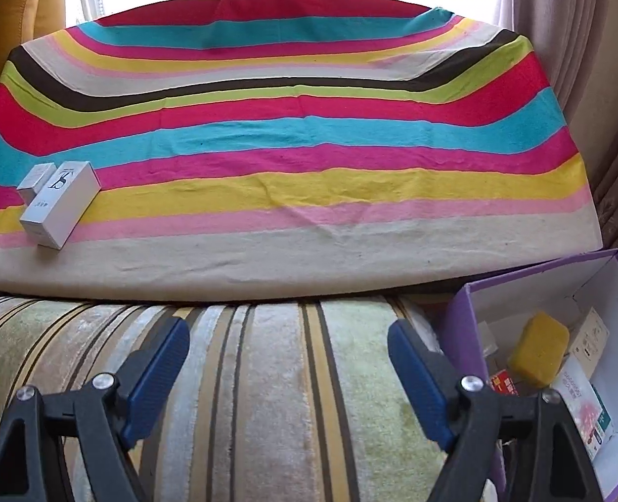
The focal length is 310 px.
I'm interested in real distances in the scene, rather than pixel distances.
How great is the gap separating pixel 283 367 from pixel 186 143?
26.7cm

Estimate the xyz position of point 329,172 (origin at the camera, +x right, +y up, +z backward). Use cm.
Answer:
(1.9, 7.3, -27.5)

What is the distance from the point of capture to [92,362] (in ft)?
0.414

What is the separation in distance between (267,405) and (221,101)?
0.385 metres

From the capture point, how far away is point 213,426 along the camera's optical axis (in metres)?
0.108

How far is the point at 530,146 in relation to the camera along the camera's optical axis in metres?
0.329

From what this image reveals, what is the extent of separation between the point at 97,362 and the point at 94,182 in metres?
0.199

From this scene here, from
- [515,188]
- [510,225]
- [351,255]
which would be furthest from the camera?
[515,188]

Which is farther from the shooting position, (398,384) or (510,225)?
(510,225)

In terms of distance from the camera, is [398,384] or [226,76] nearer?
[398,384]

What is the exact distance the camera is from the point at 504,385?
20.7 cm

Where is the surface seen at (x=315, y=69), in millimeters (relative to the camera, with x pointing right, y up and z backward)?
(15, 313, -461)

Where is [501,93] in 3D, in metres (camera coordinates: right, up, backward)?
(0.304, 0.237, -0.355)

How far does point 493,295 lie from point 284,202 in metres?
0.200

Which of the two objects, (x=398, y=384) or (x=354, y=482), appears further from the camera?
(x=398, y=384)

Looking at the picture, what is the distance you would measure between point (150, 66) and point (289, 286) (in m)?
0.535

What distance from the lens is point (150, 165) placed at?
10.92 inches

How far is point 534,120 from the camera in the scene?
32.1 centimetres

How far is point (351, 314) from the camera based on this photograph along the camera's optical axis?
188 mm

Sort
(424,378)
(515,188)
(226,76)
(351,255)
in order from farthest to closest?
1. (226,76)
2. (515,188)
3. (351,255)
4. (424,378)

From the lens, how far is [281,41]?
1.696 ft

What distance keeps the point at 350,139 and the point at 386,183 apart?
77mm

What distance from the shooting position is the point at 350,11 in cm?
50.1
